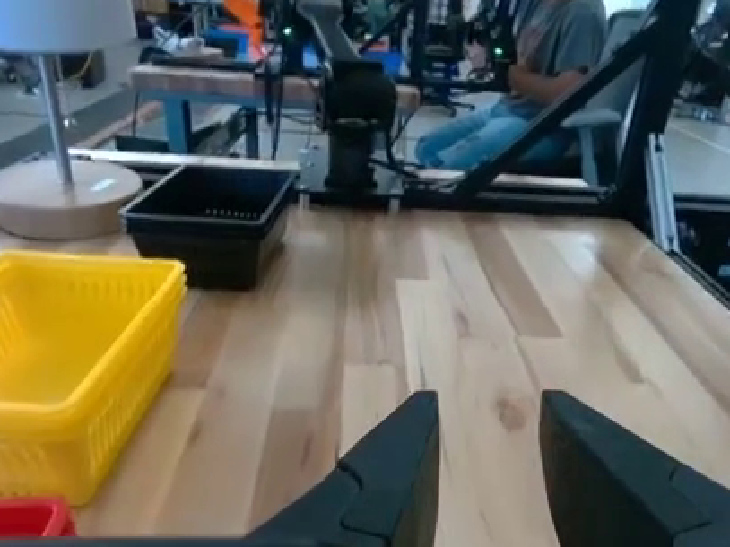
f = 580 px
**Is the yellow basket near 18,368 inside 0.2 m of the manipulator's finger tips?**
nope

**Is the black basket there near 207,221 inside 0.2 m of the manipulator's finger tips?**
nope

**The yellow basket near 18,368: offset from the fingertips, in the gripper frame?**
left 0.279 m / down 0.097 m / forward 0.233 m

